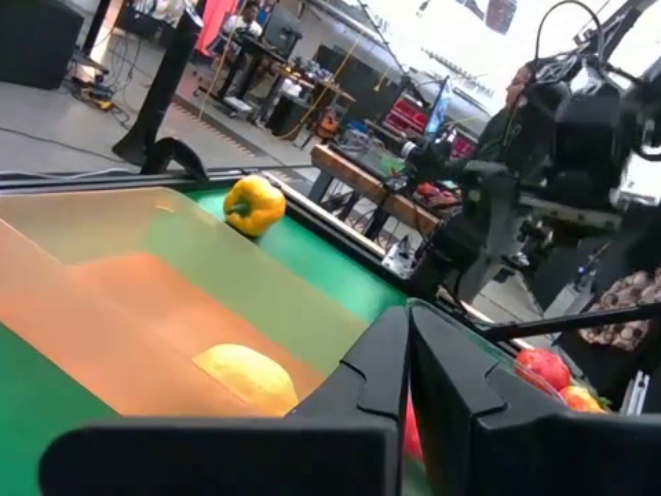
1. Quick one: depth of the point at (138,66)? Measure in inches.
189.9in
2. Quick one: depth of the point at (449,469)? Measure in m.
0.069m
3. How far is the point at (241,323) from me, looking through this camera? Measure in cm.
43.1cm
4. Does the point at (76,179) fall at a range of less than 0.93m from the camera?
Yes
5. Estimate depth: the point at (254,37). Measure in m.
5.032m
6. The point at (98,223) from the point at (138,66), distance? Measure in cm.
513.7cm
